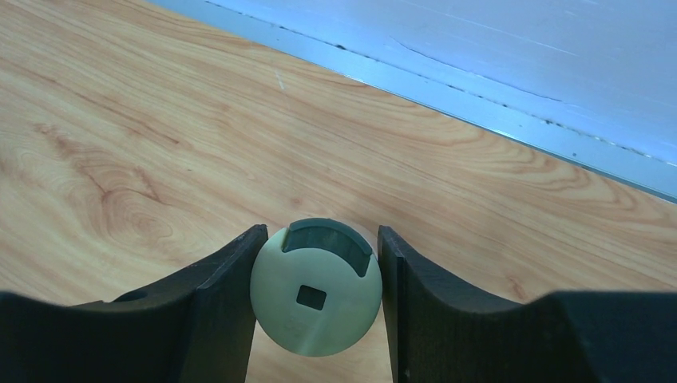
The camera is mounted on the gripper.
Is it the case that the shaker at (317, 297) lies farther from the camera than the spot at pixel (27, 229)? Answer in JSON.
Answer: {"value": false}
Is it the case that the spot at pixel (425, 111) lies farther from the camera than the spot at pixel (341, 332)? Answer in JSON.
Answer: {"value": true}
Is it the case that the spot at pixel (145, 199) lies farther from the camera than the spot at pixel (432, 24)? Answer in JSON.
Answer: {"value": true}
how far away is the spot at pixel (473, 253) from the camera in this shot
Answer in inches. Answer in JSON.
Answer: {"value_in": 8.5}
